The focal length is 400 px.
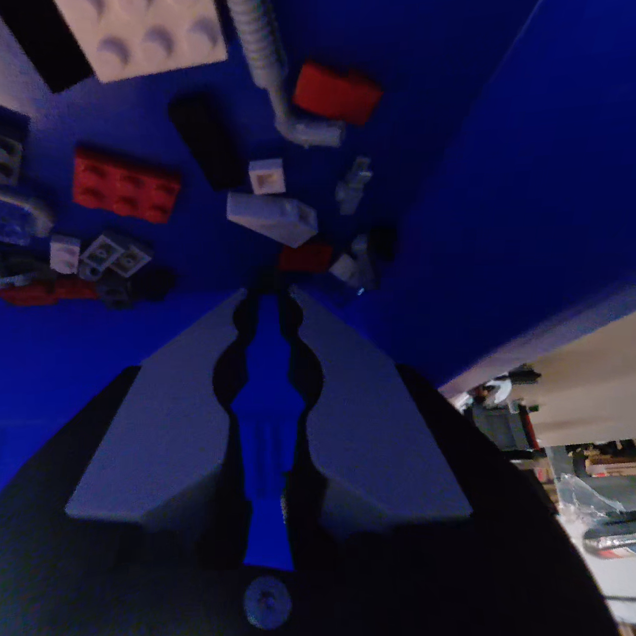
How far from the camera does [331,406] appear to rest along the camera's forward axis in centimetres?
8.4

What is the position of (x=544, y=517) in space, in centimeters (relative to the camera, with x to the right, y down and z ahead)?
(3.5, 3.2, 6.8)

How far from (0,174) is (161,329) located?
2.78 inches

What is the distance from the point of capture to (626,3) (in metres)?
0.061

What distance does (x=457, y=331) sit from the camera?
101mm

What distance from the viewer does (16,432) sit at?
118mm

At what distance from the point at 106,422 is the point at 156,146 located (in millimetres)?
63

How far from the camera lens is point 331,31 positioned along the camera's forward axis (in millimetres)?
73

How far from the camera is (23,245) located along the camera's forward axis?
11.2 cm

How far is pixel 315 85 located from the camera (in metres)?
0.078

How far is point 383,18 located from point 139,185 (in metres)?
0.061

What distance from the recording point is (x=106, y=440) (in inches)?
2.79

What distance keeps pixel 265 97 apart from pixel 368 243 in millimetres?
55

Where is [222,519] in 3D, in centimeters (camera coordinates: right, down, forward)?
(-1.8, 3.8, 7.3)

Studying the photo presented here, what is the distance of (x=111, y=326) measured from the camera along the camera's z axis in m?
0.138

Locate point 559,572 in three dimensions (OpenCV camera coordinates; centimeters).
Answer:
(3.4, 3.6, 6.1)

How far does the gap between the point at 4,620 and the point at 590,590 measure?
0.256 feet
